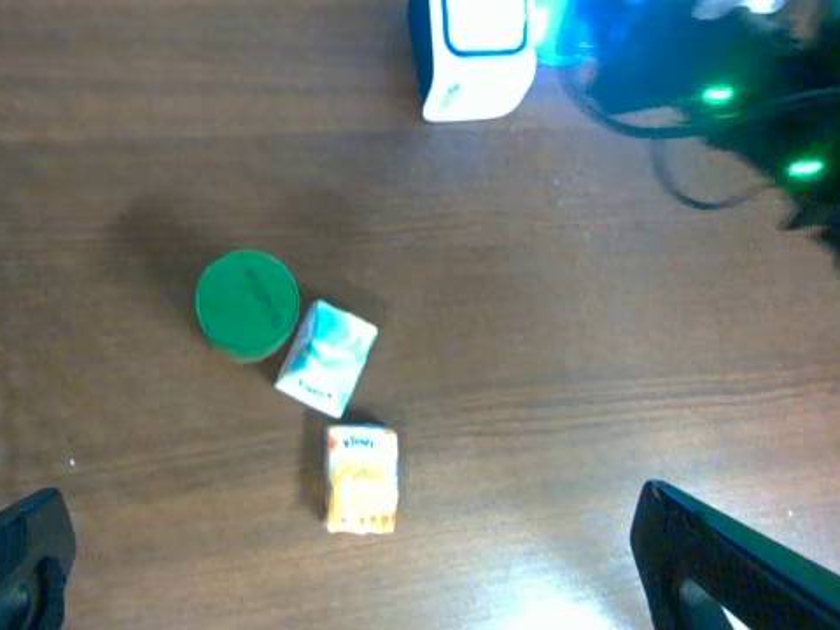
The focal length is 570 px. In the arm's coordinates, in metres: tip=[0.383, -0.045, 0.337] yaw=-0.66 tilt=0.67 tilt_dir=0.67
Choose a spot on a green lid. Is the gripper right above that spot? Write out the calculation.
Green lid: at (247, 298)
Where the gripper would land: (268, 446)
Offset right in the image ≈ -0.020 m
Offset up in the image ≈ 0.094 m
Image right, in the arm's axes = (cos(yaw), sin(yaw)) = (cos(-0.66), sin(-0.66)) = (0.790, -0.613)
Image up, in the arm's axes = (-sin(yaw), cos(yaw)) = (0.613, 0.790)
Move = offset right × image right + offset up × image up = -0.020 × (0.790, -0.613) + 0.094 × (0.613, 0.790) = (0.042, 0.087) m
New position = tip + move = (0.383, -0.045) + (0.042, 0.087) = (0.425, 0.042) m
Length of the move = √(0.042² + 0.087²) = 0.097 m
Lined up (within 0.02 m)? 0.097 ≥ 0.02, so no
